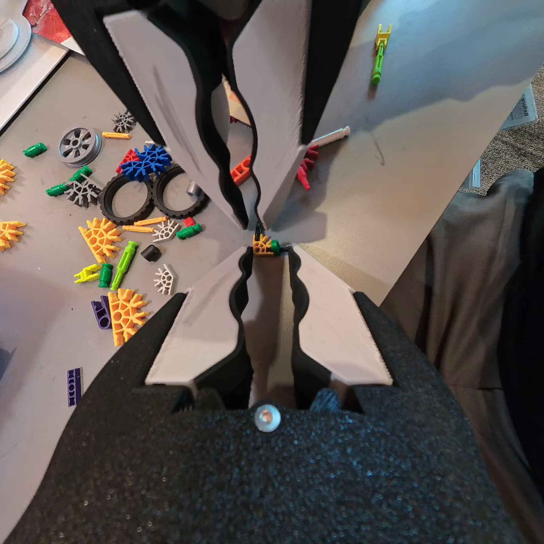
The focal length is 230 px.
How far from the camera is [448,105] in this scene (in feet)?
0.52

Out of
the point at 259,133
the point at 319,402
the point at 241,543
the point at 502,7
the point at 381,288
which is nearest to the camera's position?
the point at 241,543

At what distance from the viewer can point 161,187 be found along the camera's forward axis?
0.574ft

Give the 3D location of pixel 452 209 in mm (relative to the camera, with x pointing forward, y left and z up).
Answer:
(239, -188, 65)

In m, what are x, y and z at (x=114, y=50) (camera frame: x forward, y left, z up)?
(0.078, 0.054, 0.076)

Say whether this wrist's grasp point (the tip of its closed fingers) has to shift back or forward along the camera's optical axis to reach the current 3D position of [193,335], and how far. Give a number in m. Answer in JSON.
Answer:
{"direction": "back", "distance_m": 0.076}

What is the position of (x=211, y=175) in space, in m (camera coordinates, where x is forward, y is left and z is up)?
(0.113, 0.030, 0.047)

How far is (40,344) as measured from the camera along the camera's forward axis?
0.16 metres

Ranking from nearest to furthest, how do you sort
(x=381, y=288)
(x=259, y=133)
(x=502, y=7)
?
(x=259, y=133), (x=381, y=288), (x=502, y=7)

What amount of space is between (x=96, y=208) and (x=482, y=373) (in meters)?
0.36

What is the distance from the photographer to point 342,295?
0.304ft

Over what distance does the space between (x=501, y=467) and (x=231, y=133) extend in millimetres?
349

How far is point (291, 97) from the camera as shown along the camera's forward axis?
0.266ft

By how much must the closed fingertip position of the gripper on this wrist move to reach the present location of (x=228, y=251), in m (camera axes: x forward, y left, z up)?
(0.008, 0.031, -0.001)

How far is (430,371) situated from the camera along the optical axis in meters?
0.07

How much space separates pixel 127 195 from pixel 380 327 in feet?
0.66

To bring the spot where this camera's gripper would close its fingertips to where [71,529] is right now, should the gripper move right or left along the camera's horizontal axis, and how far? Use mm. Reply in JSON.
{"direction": "left", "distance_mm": 33}

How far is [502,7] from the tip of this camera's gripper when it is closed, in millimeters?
250

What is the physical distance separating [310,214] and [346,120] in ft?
0.26

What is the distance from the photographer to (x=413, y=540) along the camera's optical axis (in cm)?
3.6

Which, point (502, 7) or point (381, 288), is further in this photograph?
point (502, 7)

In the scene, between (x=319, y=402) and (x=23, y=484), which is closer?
(x=319, y=402)

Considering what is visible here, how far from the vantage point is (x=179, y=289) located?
6.25 inches

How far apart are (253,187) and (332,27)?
0.11m

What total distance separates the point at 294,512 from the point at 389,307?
257 mm

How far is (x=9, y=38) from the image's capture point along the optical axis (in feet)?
0.75
